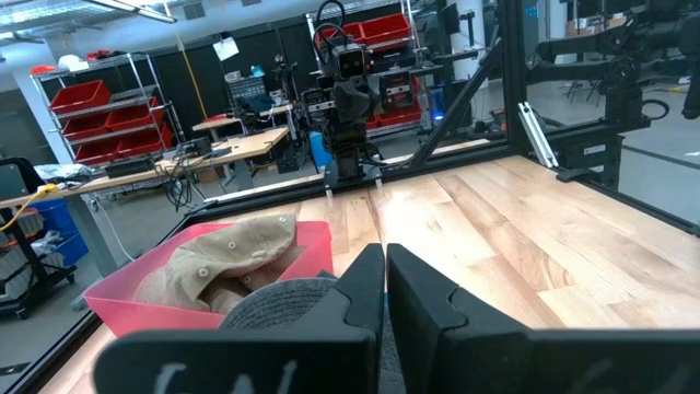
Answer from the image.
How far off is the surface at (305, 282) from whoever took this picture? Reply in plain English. Along the camera's viewing axis, the surface at (305, 282) is 27cm out.
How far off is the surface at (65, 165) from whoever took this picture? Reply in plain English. Along the camera's viewing axis, the surface at (65, 165) is 238cm out.
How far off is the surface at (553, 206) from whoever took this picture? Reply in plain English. Along the camera's viewing axis, the surface at (553, 206) is 52cm out.
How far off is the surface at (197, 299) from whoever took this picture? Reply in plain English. Along the camera's viewing axis, the surface at (197, 299) is 34cm out.
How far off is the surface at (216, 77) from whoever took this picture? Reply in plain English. Along the camera's viewing axis, the surface at (216, 77) is 402cm out.
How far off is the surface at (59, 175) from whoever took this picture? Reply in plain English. Along the camera's viewing axis, the surface at (59, 175) is 219cm out.
